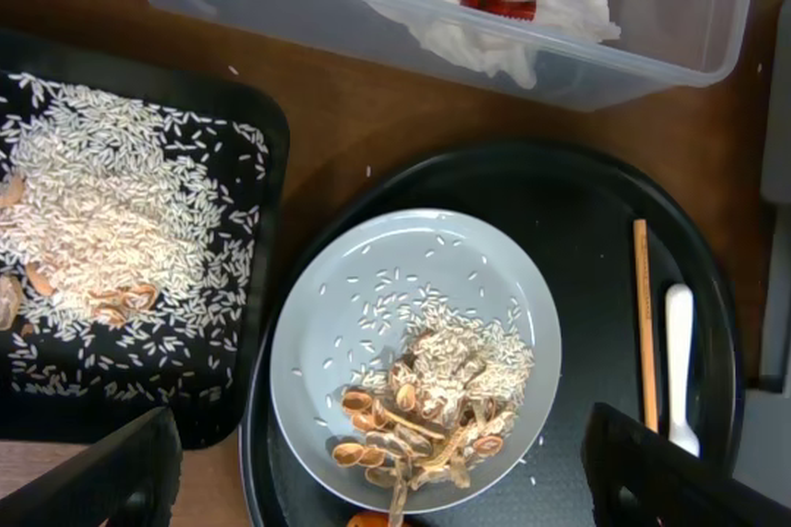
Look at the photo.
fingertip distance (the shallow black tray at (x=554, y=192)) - 27.6 cm
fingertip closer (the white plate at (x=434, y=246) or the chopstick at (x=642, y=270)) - the white plate
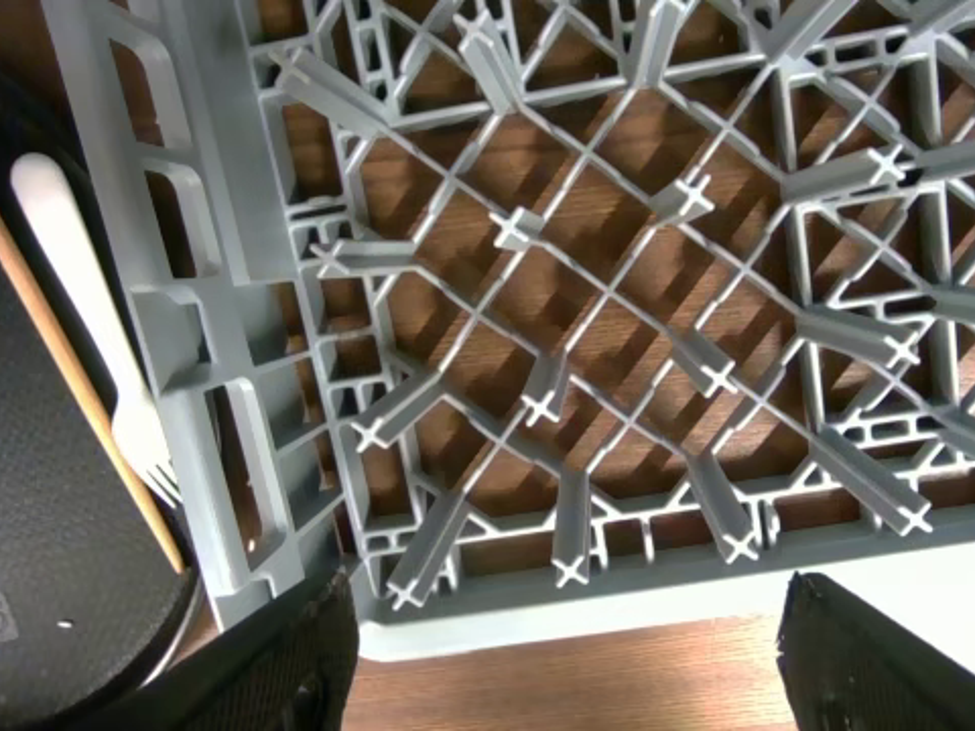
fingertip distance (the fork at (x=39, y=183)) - 31.0 cm
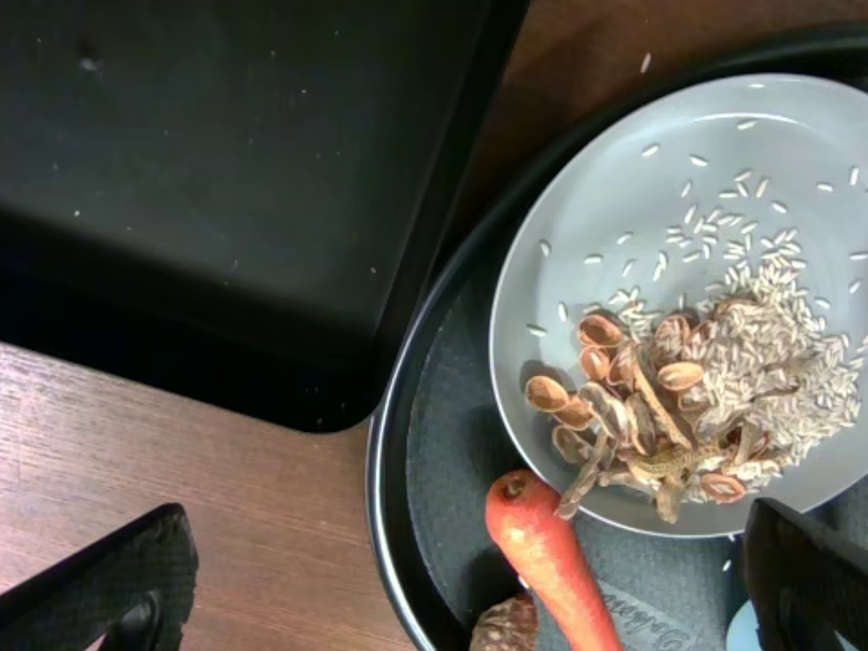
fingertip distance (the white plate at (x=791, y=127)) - 19.7 cm
